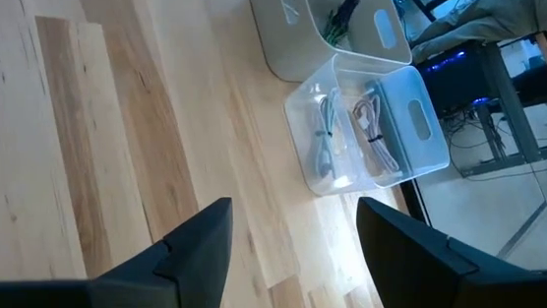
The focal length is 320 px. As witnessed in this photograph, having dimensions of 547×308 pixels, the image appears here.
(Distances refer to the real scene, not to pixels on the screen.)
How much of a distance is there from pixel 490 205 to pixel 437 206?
988 mm

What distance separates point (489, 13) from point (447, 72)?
0.454 meters

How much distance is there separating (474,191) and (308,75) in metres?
3.007

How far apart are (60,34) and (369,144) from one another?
0.360 m

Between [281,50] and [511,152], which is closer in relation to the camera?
[281,50]

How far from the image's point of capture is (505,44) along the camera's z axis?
2.274 metres

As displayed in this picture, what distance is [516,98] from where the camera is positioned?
7.220 feet

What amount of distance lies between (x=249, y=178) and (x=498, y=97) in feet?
8.346

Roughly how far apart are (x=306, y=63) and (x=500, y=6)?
2452 mm

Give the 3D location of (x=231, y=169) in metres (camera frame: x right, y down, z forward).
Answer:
(-0.038, 0.014, 0.292)

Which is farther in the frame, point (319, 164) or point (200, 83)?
point (319, 164)

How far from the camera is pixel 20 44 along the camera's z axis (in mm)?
213

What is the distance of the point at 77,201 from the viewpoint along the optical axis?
207 mm

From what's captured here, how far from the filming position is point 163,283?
5.5 cm

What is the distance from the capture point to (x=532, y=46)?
2252 millimetres

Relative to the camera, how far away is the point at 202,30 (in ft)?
1.044

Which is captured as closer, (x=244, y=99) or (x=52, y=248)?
(x=52, y=248)

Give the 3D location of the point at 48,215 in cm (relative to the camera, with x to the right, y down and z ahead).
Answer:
(-14.0, 3.9, 19.5)

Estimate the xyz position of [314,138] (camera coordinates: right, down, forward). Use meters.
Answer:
(0.042, -0.016, 0.331)

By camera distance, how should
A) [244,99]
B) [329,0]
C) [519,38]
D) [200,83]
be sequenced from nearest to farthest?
[200,83]
[244,99]
[329,0]
[519,38]

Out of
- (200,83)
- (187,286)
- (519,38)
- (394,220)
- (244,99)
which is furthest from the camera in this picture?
(519,38)

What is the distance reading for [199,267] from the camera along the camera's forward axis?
0.070 meters

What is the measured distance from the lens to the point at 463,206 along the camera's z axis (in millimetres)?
2573
